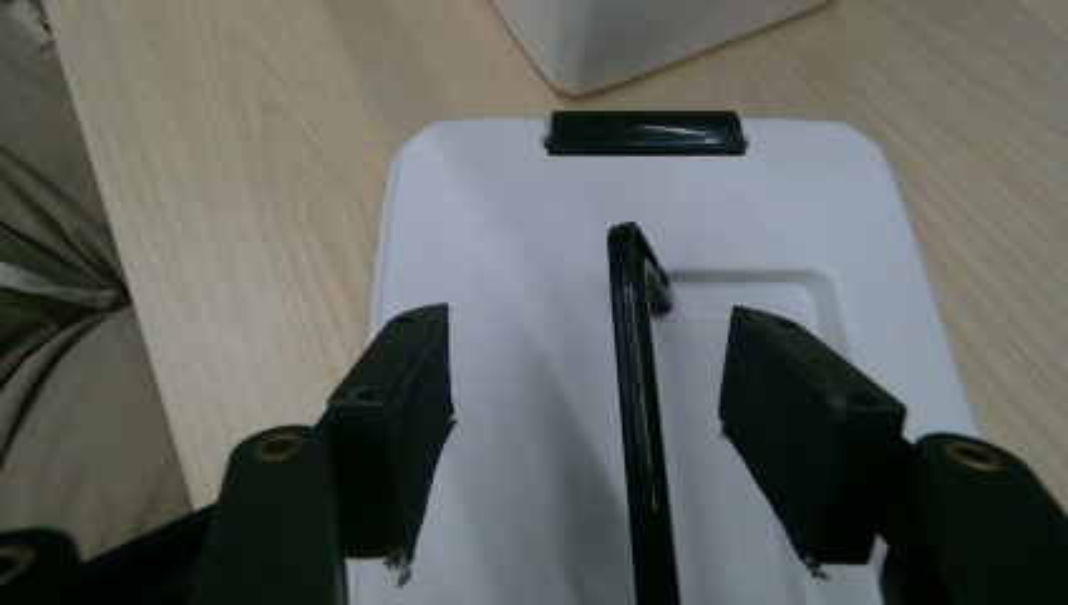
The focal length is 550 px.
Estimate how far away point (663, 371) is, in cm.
17.1
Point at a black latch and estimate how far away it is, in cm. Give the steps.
Location: (648, 132)
Opposite edges: (547, 133), (741, 133)
Apparent span = 741 - 547 = 194 px
True span ≈ 6.9 cm
Depth = focal length · true span / apparent span = 550 · 6.9 / 194 = 19.6 cm
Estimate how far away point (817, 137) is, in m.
0.20
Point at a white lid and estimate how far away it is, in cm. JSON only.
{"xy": [505, 253], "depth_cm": 17.8}
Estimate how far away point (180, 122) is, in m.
0.22
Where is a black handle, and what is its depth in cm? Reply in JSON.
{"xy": [636, 417], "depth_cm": 12.4}
